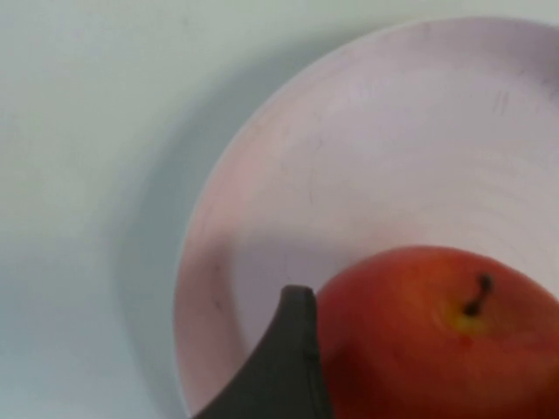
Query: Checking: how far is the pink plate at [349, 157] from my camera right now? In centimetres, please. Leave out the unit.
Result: 18.0
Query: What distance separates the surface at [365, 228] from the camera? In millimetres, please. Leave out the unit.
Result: 184
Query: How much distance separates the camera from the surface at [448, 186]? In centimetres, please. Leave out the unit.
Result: 18.1
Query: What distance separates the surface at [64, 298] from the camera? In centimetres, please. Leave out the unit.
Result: 19.3
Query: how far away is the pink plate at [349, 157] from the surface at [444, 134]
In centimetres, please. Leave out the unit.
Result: 3.2
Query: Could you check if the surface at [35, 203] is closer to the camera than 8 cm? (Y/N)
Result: N
